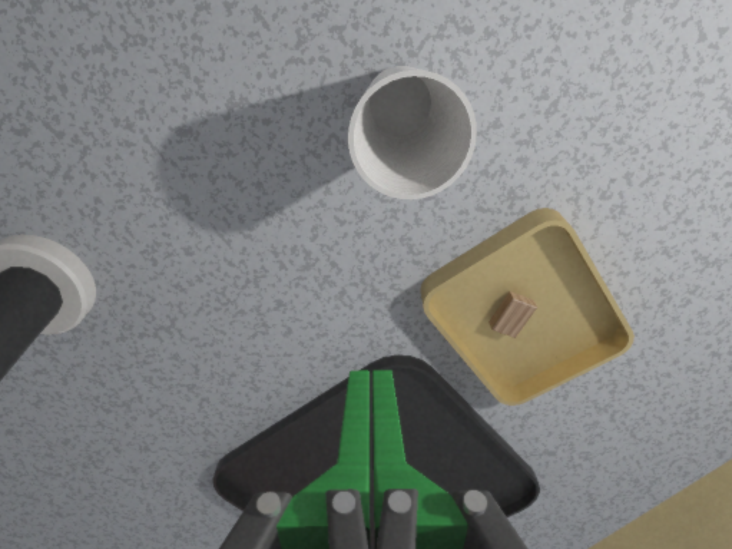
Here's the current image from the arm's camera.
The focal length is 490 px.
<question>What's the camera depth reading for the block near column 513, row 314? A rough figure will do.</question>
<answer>0.43 m</answer>
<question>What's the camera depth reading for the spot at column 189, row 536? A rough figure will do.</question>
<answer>0.62 m</answer>
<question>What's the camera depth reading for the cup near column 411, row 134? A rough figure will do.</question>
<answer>0.36 m</answer>
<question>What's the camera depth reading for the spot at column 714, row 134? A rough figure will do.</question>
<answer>0.37 m</answer>
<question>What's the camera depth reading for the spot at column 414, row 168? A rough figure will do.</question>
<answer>0.31 m</answer>
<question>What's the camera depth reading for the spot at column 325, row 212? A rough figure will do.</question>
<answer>0.40 m</answer>
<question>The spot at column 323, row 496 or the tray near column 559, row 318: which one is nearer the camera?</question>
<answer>the spot at column 323, row 496</answer>
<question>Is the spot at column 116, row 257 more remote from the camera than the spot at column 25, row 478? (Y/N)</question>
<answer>N</answer>
